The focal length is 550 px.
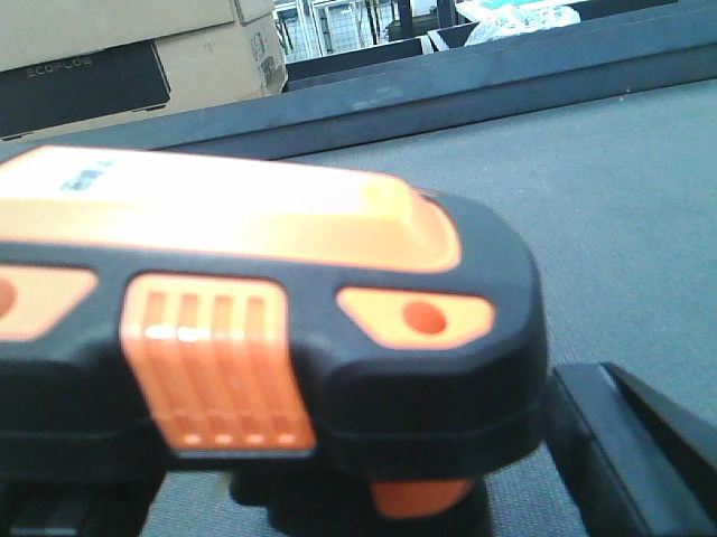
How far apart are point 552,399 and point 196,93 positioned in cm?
67.8

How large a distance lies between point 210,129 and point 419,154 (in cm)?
26.3

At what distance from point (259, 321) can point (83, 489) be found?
0.119 feet

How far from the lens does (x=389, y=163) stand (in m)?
0.610

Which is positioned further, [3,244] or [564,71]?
[564,71]

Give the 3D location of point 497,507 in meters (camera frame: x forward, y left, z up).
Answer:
(0.226, -0.056, -0.105)

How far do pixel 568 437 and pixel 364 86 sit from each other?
599mm

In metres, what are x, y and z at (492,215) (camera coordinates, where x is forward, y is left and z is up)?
(0.093, -0.022, 0.006)

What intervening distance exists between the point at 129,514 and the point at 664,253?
1.241 ft

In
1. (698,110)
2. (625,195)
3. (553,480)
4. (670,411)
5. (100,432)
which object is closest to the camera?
(100,432)

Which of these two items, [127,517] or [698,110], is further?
[698,110]

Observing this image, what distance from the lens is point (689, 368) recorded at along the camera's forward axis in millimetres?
278

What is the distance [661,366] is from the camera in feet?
0.927

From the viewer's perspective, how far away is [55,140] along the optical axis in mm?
685

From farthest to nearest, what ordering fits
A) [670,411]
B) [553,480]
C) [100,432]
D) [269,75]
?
[269,75], [553,480], [670,411], [100,432]

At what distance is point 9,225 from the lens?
0.241 ft

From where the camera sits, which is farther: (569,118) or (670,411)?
(569,118)

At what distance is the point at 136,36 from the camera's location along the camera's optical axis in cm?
66.4

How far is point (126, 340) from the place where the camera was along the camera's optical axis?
0.212 ft

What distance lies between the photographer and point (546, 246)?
0.402m

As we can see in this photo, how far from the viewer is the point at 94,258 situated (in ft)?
0.232

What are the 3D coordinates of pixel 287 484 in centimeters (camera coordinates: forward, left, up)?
(11.5, 1.5, -4.9)

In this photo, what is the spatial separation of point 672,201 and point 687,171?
2.35 inches
